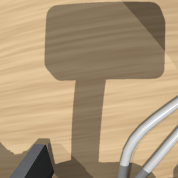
<question>How far is the spot at (22, 100) from me, looking through this camera?
A: 13 centimeters B: 6 centimeters C: 62 centimeters D: 29 centimeters</question>
<answer>A</answer>
<question>What's the depth to the spot at (78, 157)?
A: 7 centimeters B: 13 centimeters C: 26 centimeters D: 3 centimeters</question>
<answer>B</answer>
<question>Estimate how far the spot at (79, 7) lies from the spot at (170, 74) in the physical scene.
A: 21 centimeters B: 7 centimeters C: 4 centimeters D: 12 centimeters</question>
<answer>B</answer>
<question>How far from the camera would you say the spot at (170, 74) is?
A: 27 centimeters B: 18 centimeters C: 12 centimeters D: 42 centimeters</question>
<answer>C</answer>
<question>depth from camera for the spot at (79, 7)
A: 21 centimeters B: 37 centimeters C: 12 centimeters D: 64 centimeters</question>
<answer>C</answer>
<question>Looking at this photo, what's the depth of the spot at (58, 81)?
A: 13 centimeters B: 9 centimeters C: 6 centimeters</question>
<answer>A</answer>
